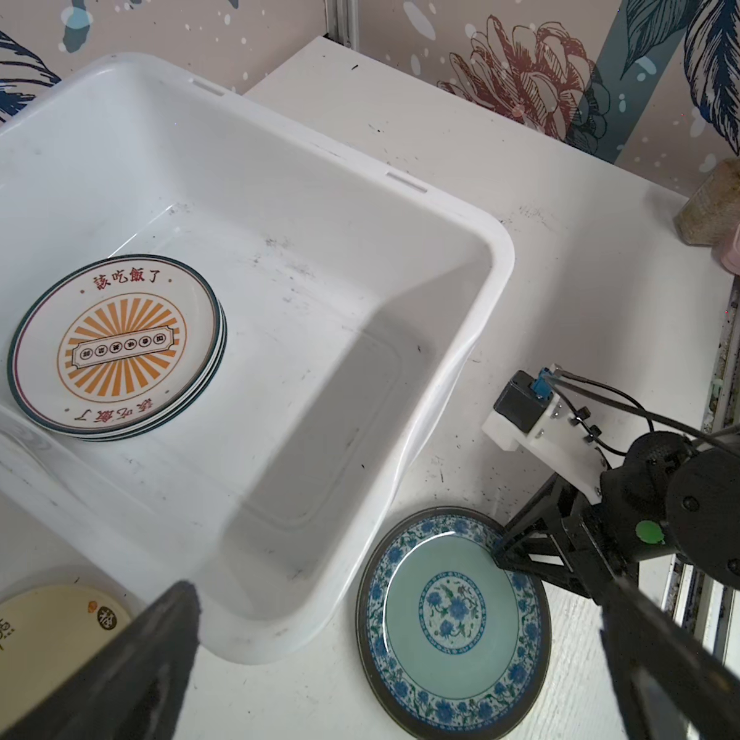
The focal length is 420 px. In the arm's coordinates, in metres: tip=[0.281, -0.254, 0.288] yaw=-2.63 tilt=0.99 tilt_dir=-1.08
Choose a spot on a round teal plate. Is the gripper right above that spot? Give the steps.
Round teal plate: pixel (453, 618)
Where the gripper would land: (380, 614)
Gap right in the image ≈ 0.058 m
Gap up in the image ≈ -0.003 m
Image right, in the arm's axes = (cos(yaw), sin(yaw)) = (cos(-2.63), sin(-2.63)) = (-0.872, -0.490)
Image up, in the arm's axes = (-sin(yaw), cos(yaw)) = (0.490, -0.872)
Move = gap right × image right + gap up × image up = 0.058 × (-0.872, -0.490) + (-0.003) × (0.490, -0.872) = (-0.052, -0.026) m
Target = tip + move = (0.281, -0.254) + (-0.052, -0.026) = (0.229, -0.280) m
Length of the move = √((-0.052)² + (-0.026)²) = 0.058 m
Lined up (within 0.02 m)? 0.058 ≥ 0.02, so no
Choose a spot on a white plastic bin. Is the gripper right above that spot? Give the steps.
White plastic bin: pixel (354, 268)
Where the gripper would land: (380, 614)
Gap right in the image ≈ -0.033 m
Gap up in the image ≈ 0.295 m
Image right, in the arm's axes = (cos(yaw), sin(yaw)) = (cos(-2.63), sin(-2.63)) = (-0.872, -0.490)
Image up, in the arm's axes = (-sin(yaw), cos(yaw)) = (0.490, -0.872)
Move = gap right × image right + gap up × image up = -0.033 × (-0.872, -0.490) + 0.295 × (0.490, -0.872) = (0.173, -0.241) m
Target = tip + move = (0.281, -0.254) + (0.173, -0.241) = (0.454, -0.495) m
Length of the move = √(0.173² + (-0.241)²) = 0.297 m
Lined up (within 0.02 m)? 0.297 ≥ 0.02, so no
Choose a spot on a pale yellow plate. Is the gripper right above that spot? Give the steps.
Pale yellow plate: pixel (26, 645)
Where the gripper would land: (380, 614)
Gap right in the image ≈ -0.261 m
Gap up in the image ≈ -0.018 m
Image right, in the arm's axes = (cos(yaw), sin(yaw)) = (cos(-2.63), sin(-2.63)) = (-0.872, -0.490)
Image up, in the arm's axes = (-sin(yaw), cos(yaw)) = (0.490, -0.872)
Move = gap right × image right + gap up × image up = -0.261 × (-0.872, -0.490) + (-0.018) × (0.490, -0.872) = (0.219, 0.144) m
Target = tip + move = (0.281, -0.254) + (0.219, 0.144) = (0.500, -0.110) m
Length of the move = √(0.219² + 0.144²) = 0.262 m
Lined up (within 0.02 m)? 0.262 ≥ 0.02, so no
